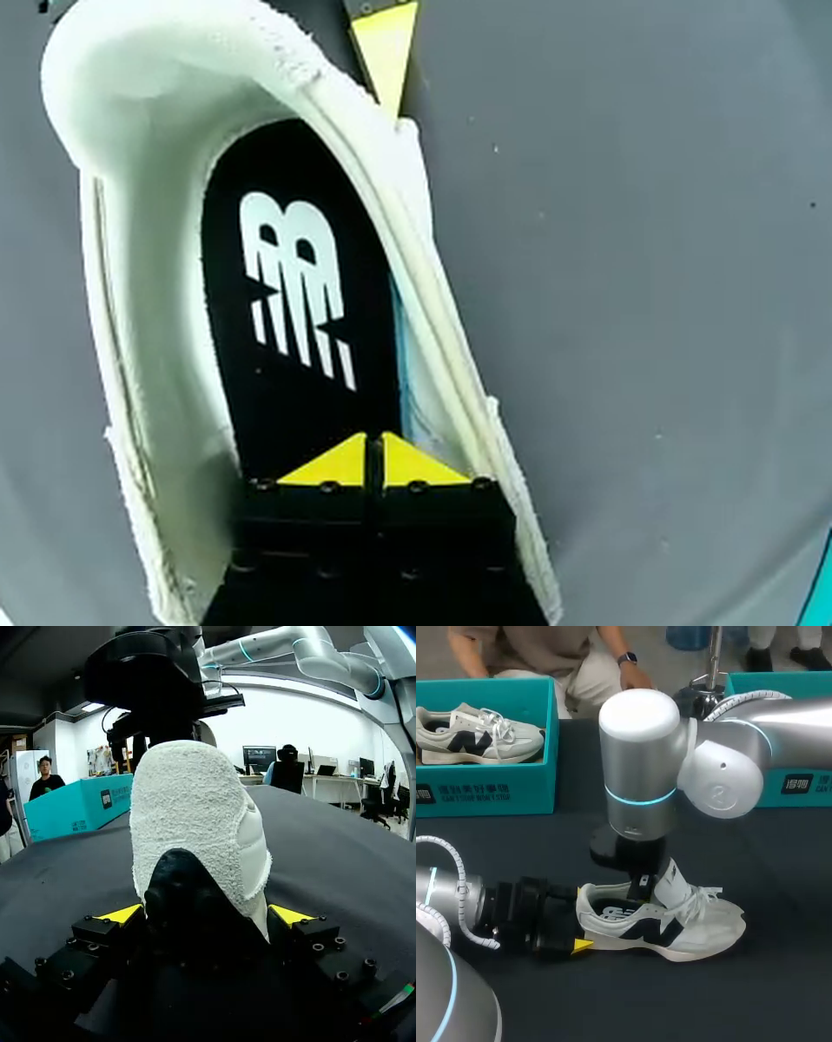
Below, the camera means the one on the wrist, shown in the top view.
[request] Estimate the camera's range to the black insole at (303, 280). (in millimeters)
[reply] 120 millimeters, roughly.
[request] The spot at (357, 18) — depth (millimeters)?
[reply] 107 millimeters.
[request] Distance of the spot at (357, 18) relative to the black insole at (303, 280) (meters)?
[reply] Close to 0.076 meters.
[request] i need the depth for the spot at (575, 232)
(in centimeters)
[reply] 16.4 centimeters.
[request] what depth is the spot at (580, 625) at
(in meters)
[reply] Close to 0.194 meters.
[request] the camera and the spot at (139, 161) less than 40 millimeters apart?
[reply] No.
